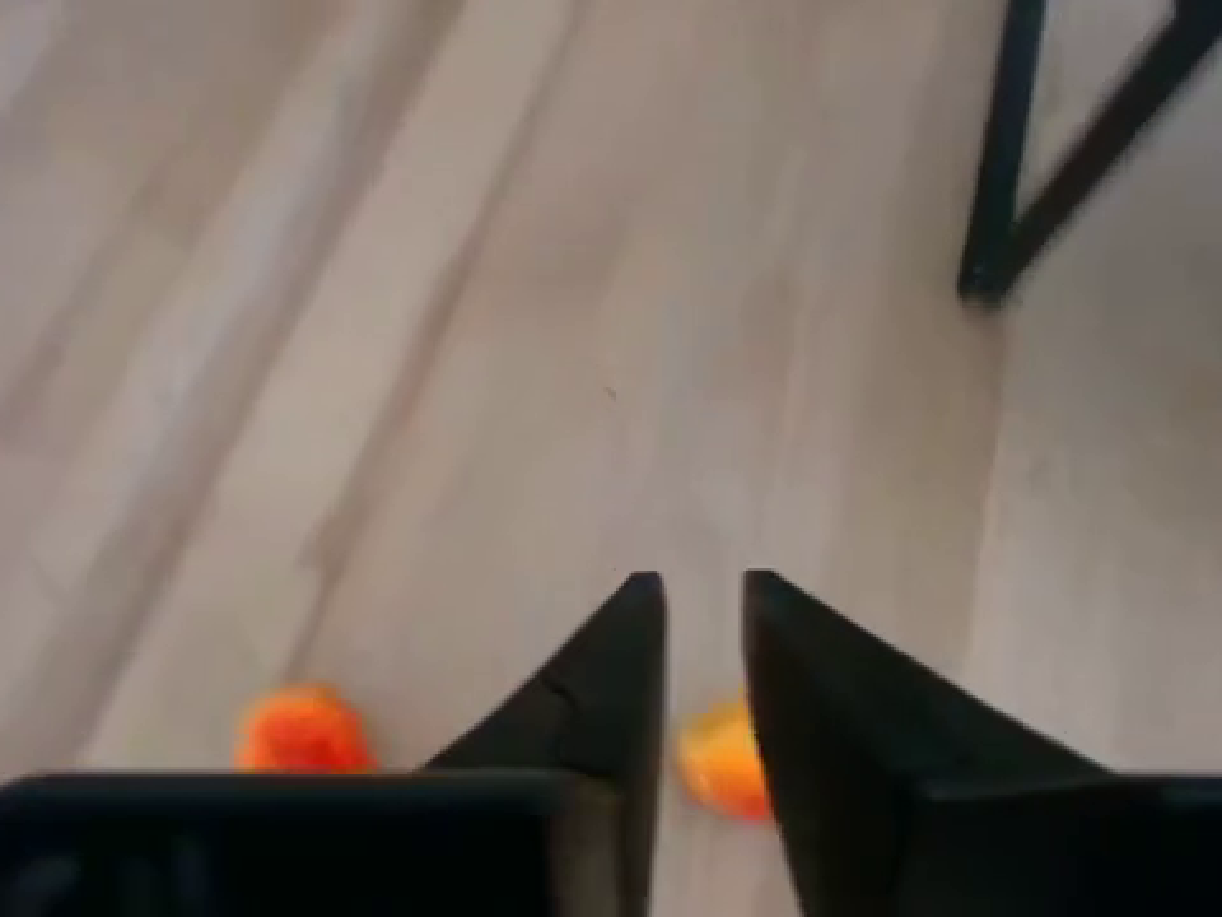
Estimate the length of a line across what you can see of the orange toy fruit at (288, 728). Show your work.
Real size ≈ 3.0 cm
Endpoints: (243, 728), (362, 728)
Size in the image = 362 - 243 = 119 px
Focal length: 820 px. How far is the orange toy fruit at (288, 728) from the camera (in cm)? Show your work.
Distance from the camera = focal length · real size / size in the image = 820 · 3.0 / 119 = 20.7 cm
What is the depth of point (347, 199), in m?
0.297
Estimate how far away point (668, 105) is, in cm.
32.1
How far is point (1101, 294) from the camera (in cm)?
30.0
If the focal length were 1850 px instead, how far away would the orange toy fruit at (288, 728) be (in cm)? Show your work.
Distance from the camera = focal length · real size / size in the image = 1850 · 3.0 / 119 = 46.6 cm
